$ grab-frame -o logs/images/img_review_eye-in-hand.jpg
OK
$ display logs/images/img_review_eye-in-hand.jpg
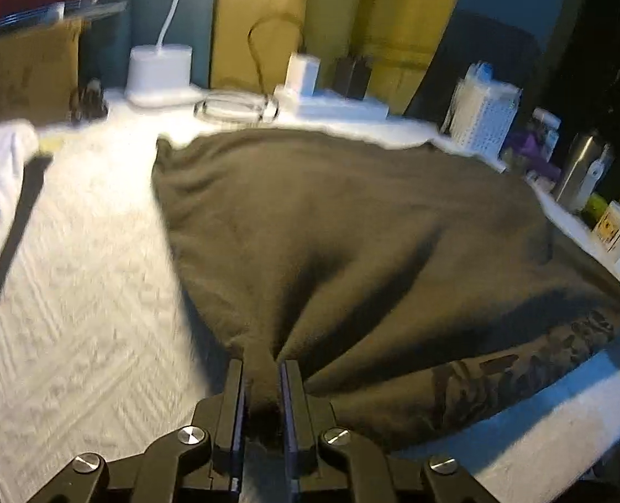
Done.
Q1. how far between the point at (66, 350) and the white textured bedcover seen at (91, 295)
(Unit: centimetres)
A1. Looks like 3.8 cm.

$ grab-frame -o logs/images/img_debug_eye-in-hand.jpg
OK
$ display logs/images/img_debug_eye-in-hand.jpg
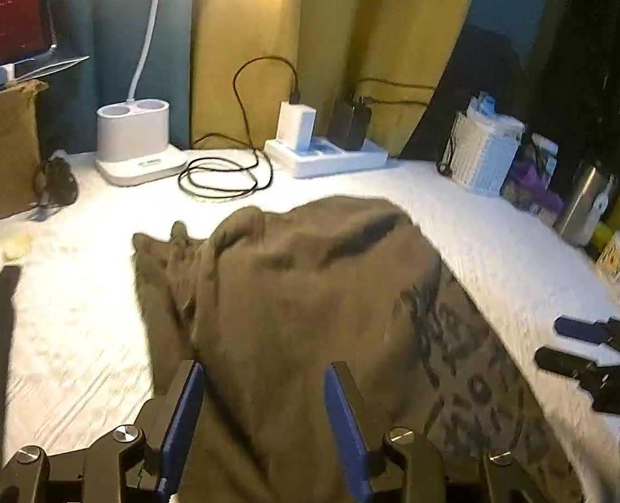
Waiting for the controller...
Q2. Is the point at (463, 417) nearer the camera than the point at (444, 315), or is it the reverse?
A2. the point at (463, 417)

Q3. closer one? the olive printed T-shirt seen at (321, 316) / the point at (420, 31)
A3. The olive printed T-shirt seen at (321, 316) is nearer.

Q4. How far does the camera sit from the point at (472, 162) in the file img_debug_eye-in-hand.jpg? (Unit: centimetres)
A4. I'd say 51.5 cm.

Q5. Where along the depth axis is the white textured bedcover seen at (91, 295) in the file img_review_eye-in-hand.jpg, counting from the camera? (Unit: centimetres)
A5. I'd say 16.4 cm.

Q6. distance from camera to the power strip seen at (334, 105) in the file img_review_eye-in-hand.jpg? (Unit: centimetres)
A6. Around 47.6 cm.

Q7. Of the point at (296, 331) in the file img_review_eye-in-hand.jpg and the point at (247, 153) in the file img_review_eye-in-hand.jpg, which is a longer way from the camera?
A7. It's the point at (247, 153) in the file img_review_eye-in-hand.jpg.

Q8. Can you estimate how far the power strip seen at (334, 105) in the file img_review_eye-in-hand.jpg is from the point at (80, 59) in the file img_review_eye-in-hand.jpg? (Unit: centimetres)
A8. About 38.6 cm.

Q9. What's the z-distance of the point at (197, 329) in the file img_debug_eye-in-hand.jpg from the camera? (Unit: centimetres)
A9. 17.9 cm or so.

